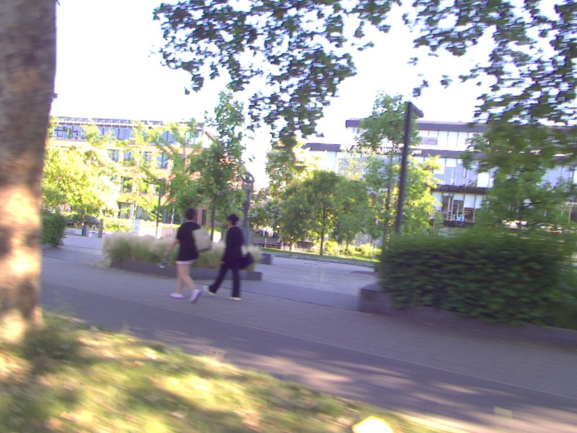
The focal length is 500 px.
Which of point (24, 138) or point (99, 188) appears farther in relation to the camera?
point (99, 188)

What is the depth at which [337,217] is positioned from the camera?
3139cm

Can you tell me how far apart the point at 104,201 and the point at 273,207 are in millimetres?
15532

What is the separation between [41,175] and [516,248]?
7.12 metres

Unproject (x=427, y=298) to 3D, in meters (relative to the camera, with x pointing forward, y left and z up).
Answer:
(8.54, -2.42, -1.36)

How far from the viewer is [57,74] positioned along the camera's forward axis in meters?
4.69

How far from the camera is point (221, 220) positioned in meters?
21.7

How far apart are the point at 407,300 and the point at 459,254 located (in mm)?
1200

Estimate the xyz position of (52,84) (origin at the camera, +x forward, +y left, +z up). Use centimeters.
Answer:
(453, 206, 110)

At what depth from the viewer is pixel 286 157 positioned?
12177 mm

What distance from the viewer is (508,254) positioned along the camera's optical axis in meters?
7.81

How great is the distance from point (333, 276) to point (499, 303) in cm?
1014

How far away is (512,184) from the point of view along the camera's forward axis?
17.1 meters

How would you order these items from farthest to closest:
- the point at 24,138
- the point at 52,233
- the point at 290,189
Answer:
the point at 290,189 > the point at 52,233 > the point at 24,138

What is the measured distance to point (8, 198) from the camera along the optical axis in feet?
14.1

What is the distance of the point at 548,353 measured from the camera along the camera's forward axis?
7.04m

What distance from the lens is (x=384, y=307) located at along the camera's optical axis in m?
9.30

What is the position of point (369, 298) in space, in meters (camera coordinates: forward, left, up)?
(9.44, -1.55, -1.51)

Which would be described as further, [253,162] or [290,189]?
[290,189]

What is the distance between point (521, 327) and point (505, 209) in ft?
31.9

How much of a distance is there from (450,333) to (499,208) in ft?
30.5

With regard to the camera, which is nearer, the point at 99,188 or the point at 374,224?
the point at 374,224

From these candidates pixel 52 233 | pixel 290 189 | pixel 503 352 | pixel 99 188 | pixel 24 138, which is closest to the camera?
pixel 24 138
